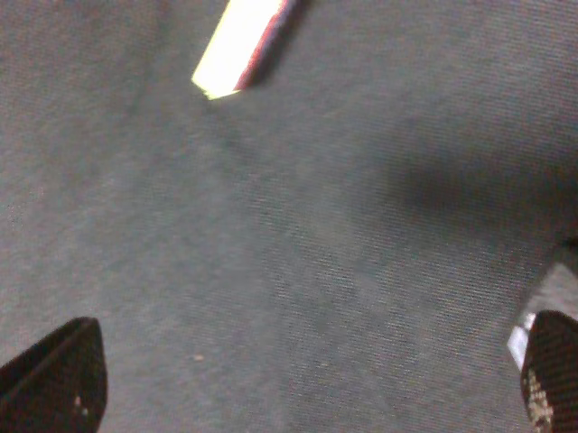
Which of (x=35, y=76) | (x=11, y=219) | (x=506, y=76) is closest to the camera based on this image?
(x=506, y=76)

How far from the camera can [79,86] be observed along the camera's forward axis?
0.27 meters

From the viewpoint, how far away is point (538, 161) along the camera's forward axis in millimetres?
255

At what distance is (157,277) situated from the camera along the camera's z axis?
290 millimetres

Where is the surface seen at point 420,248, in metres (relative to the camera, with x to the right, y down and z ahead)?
(0.063, 0.014, 0.272)

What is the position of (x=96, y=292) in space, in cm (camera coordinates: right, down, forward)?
(-10.6, 3.9, 29.6)

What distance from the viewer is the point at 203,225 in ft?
0.92

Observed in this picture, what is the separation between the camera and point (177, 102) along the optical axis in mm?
265

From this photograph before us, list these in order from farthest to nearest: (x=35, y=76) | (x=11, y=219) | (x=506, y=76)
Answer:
1. (x=11, y=219)
2. (x=35, y=76)
3. (x=506, y=76)

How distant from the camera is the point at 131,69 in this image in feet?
0.86

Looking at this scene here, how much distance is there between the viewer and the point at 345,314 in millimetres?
286

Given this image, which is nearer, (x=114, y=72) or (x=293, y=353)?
(x=114, y=72)

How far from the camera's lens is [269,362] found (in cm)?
29.7

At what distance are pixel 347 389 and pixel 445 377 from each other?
2.05 inches

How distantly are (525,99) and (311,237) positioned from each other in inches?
4.63

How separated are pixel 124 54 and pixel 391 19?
4.93 inches

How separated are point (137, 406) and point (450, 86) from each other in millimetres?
239

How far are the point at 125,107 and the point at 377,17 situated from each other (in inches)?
4.97

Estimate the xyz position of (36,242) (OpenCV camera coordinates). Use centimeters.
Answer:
(-13.6, 1.2, 29.2)

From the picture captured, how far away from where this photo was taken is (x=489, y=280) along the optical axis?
27.3 cm

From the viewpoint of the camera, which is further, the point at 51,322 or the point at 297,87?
the point at 51,322

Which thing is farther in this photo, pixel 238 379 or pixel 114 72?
pixel 238 379

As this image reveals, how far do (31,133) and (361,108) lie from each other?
16.4 centimetres
